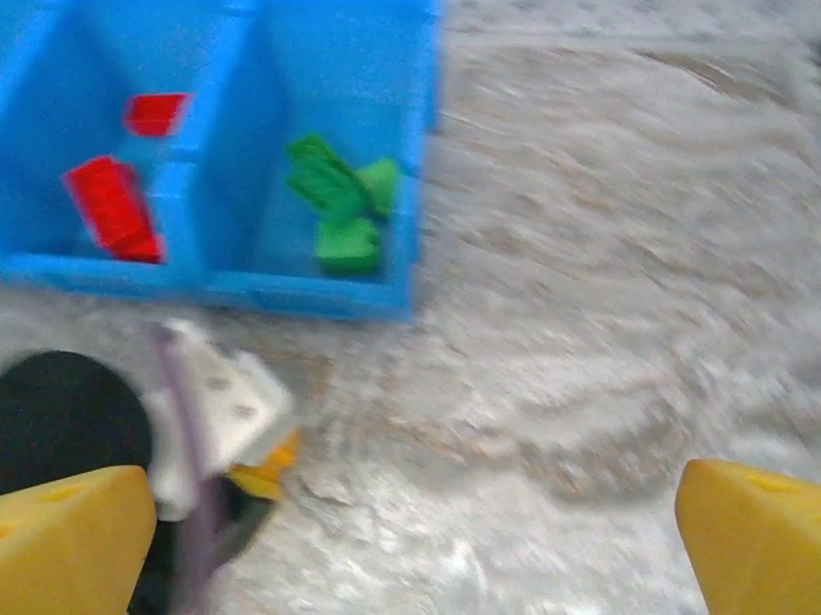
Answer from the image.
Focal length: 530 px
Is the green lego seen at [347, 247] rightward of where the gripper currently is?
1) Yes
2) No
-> 2
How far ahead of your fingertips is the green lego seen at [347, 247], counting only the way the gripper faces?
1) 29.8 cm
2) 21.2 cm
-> 1
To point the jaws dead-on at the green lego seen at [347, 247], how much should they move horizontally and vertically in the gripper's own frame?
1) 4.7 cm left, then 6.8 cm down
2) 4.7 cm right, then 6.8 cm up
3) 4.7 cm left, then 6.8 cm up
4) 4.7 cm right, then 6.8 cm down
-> 1
